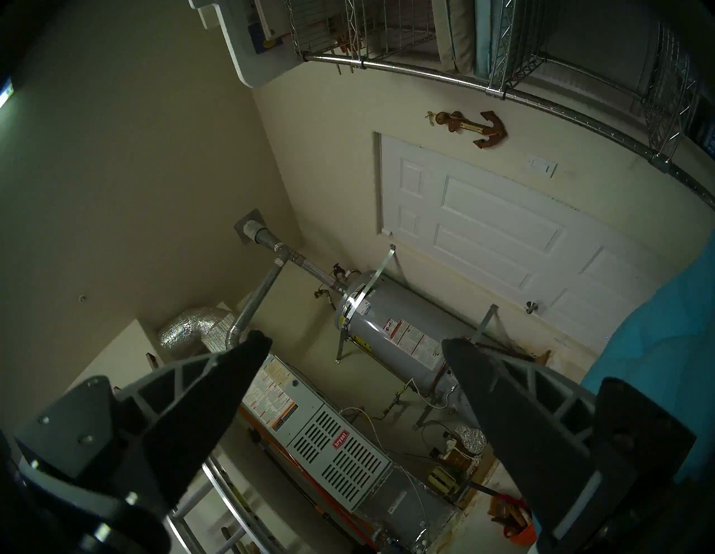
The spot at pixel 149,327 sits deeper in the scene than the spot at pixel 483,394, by 2.02 m.
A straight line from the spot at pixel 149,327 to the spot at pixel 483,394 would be 2.73 m long.
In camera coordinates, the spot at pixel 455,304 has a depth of 2.07 m.
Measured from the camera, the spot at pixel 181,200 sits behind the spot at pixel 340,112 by 0.39 m.
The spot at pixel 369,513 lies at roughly 1.34 m from the camera.
